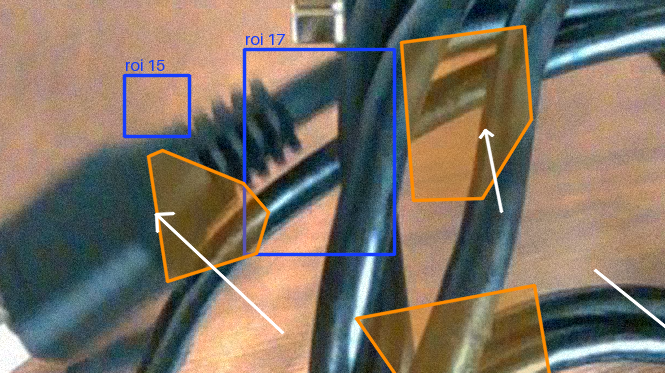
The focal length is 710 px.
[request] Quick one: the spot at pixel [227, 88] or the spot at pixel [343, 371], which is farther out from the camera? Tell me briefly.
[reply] The spot at pixel [227, 88], I'd say.
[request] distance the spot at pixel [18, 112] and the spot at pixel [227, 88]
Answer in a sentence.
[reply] It comes to 7.2 centimeters.
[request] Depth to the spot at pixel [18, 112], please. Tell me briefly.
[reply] 25.2 centimeters or so.
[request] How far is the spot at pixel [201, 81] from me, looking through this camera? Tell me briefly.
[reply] Maybe 27.1 centimeters.
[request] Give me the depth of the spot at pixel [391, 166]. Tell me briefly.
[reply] 8.1 centimeters or so.
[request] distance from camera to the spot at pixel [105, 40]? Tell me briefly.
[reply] 26.8 centimeters or so.
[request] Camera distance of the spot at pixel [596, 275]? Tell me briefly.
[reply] Close to 28.3 centimeters.
